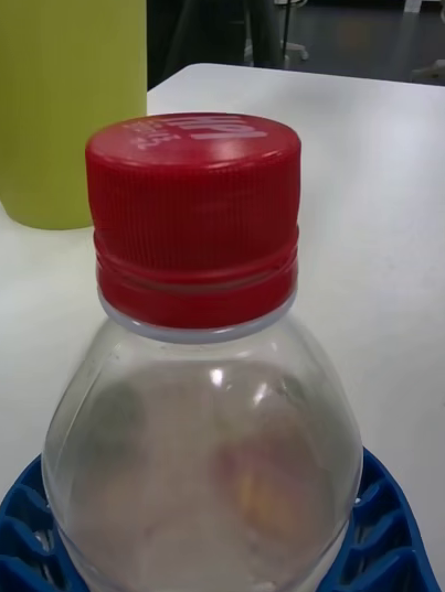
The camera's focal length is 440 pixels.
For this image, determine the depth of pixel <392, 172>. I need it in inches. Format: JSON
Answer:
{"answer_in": 20.4}
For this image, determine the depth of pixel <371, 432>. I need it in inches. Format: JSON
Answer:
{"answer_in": 10.3}
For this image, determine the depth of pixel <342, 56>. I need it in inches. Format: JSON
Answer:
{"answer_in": 146.1}
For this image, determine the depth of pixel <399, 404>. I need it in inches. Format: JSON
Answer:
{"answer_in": 10.9}
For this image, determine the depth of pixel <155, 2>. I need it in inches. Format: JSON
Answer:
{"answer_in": 51.7}
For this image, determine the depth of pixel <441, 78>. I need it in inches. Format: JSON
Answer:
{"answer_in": 123.4}
